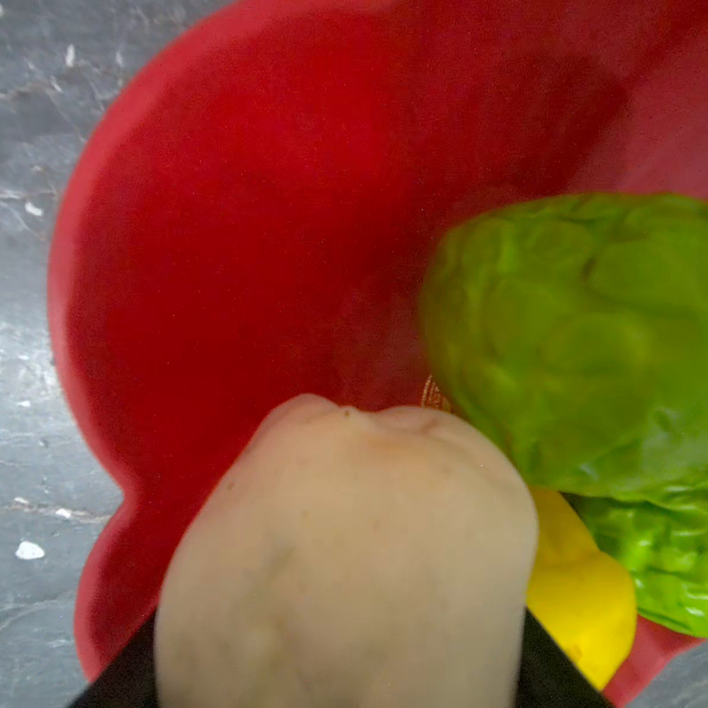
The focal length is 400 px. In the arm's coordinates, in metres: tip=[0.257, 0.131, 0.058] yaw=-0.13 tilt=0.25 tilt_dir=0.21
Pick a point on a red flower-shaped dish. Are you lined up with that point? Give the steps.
Red flower-shaped dish: at (321, 128)
Spot straight below the gripper: (308, 450)
Error right in the image: about -0.001 m
Error up in the image: about 0.091 m
Image right, in the arm's axes = (cos(yaw), sin(yaw)) = (cos(-0.13), sin(-0.13)) = (0.992, -0.130)
Image up, in the arm's axes = (-sin(yaw), cos(yaw)) = (0.130, 0.992)
Move = error right * image right + error up * image up = -0.001 * (0.992, -0.130) + 0.091 * (0.130, 0.992) = (0.011, 0.090) m
Goal = tip + move = (0.257, 0.131) + (0.011, 0.090) = (0.268, 0.221) m
Distance to move = sqrt(0.011^2 + 0.090^2) = 0.091 m
Lined up (within 0.02 m)? 0.091 >= 0.02, so no
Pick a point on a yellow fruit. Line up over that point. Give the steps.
Yellow fruit: at (580, 586)
Spot straight below the gripper: (308, 450)
Error right in the image: about 0.064 m
Error up in the image: about -0.013 m
Image right, in the arm's axes = (cos(yaw), sin(yaw)) = (cos(-0.13), sin(-0.13)) = (0.992, -0.130)
Image up, in the arm's axes = (-sin(yaw), cos(yaw)) = (0.130, 0.992)
Move = error right * image right + error up * image up = 0.064 * (0.992, -0.130) + (-0.013) * (0.130, 0.992) = (0.062, -0.021) m
Goal = tip + move = (0.257, 0.131) + (0.062, -0.021) = (0.319, 0.110) m
Distance to move = sqrt(0.062^2 + (-0.021)^2) = 0.065 m
Lined up before moving (within 0.02 m)? 0.065 >= 0.02, so no
